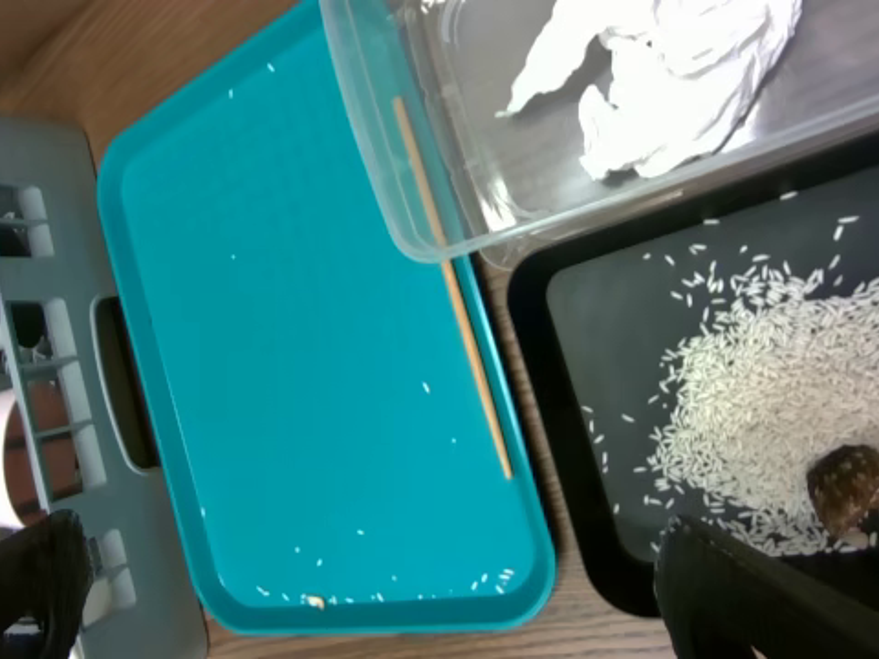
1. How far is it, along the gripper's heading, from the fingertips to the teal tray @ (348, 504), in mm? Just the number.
253
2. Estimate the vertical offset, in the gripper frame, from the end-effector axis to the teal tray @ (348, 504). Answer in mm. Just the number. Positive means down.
213
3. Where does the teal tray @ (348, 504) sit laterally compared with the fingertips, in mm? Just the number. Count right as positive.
-17
